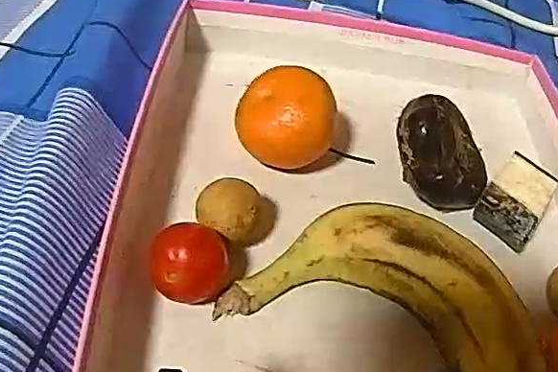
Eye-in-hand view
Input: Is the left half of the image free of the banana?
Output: yes
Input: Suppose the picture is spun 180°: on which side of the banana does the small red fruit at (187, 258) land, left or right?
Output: right
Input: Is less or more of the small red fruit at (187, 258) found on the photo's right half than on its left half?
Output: less
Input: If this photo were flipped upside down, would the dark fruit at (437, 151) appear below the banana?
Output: yes
